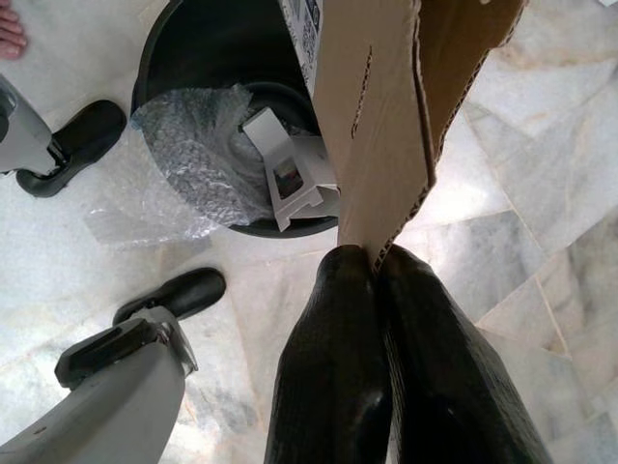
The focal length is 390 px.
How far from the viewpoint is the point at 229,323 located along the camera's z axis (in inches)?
27.21

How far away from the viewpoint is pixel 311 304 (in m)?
0.07

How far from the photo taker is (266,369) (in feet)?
2.36

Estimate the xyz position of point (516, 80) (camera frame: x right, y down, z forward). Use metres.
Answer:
(0.379, -0.270, 0.720)

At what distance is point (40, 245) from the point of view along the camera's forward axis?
0.66m

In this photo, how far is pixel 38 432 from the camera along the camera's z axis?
0.22 m

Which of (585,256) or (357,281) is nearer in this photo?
(357,281)

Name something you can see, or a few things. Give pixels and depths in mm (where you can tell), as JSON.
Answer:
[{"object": "white box", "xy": [290, 174], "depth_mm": 516}, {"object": "cardboard", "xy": [387, 117]}]

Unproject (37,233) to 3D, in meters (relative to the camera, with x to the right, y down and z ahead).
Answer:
(-0.453, 0.009, 0.653)

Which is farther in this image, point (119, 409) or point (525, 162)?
point (525, 162)

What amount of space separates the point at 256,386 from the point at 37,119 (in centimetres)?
54.0

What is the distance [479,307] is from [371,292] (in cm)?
78.2

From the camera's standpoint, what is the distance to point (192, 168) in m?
0.43

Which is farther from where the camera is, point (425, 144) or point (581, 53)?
point (581, 53)

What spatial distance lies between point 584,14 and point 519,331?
60.6 centimetres

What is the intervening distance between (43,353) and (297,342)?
80.0 centimetres

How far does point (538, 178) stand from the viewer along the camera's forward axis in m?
0.75

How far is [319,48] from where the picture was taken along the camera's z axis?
0.497 ft
